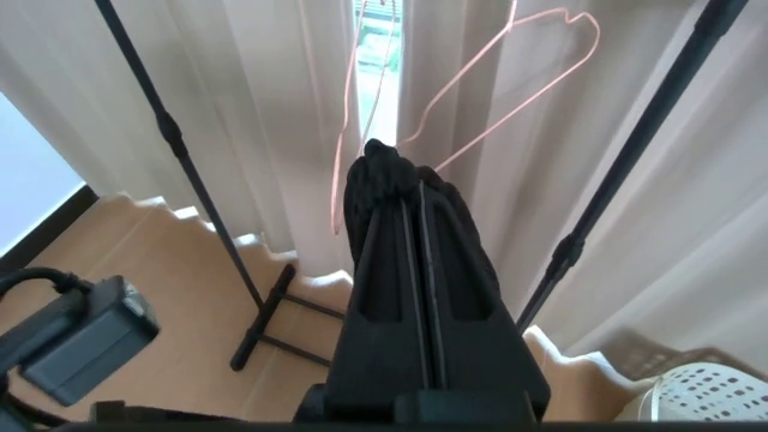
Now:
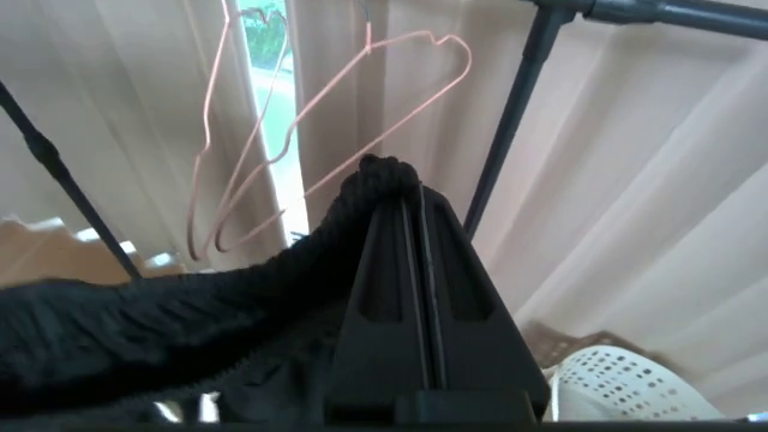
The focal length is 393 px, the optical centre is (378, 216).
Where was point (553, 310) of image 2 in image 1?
[651, 318]
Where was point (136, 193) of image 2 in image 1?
[232, 176]
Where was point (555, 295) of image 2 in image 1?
[656, 303]
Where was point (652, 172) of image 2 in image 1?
out of view
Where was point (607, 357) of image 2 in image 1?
[715, 376]
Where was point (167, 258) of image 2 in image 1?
[252, 238]
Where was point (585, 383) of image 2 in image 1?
[682, 402]
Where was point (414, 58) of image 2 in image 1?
[532, 42]
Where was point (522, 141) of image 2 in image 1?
hidden
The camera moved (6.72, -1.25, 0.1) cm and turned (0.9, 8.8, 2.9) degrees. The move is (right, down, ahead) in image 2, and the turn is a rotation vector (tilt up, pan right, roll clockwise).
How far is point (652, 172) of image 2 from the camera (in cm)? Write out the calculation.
Same point in image 1: out of view, so can't triangulate
Depth ≈ 63.8 cm
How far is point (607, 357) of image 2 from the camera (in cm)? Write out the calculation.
Same point in image 1: (715, 376)
Lens distortion: too large to triangulate
Depth ≈ 108.9 cm
